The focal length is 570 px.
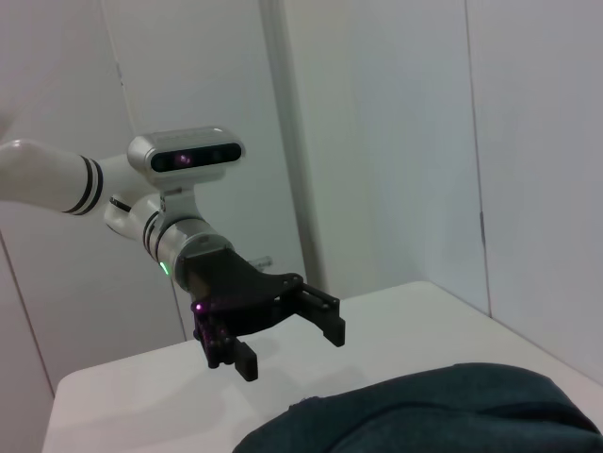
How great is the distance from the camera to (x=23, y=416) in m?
1.339

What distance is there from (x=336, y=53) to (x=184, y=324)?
0.741 m

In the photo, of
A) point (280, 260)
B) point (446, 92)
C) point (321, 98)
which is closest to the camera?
point (446, 92)

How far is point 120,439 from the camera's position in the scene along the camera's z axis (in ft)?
2.046

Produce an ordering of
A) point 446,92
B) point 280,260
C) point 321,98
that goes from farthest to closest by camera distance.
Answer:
1. point 280,260
2. point 321,98
3. point 446,92

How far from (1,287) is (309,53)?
81.2cm

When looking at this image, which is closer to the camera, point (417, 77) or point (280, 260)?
point (417, 77)

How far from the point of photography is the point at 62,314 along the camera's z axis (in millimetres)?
1280

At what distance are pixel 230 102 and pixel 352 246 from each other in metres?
0.397

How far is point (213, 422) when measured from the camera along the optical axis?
631mm

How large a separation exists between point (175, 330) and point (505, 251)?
886 mm

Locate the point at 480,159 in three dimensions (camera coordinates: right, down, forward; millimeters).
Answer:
(208, -83, 692)

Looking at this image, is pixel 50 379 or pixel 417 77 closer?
pixel 417 77

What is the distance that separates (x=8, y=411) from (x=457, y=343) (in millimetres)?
1102

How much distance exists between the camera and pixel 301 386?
2.215ft

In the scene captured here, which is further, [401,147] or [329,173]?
[329,173]

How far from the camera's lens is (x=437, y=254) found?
853mm

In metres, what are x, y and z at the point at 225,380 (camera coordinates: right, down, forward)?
(-0.102, 0.190, 0.713)

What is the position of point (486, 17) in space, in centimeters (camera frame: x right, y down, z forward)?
(18.9, -22.2, 60.9)

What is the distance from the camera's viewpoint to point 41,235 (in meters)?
1.213

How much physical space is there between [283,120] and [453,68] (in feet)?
2.028

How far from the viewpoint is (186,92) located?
3.844 feet

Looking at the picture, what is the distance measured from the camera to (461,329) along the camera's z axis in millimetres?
755
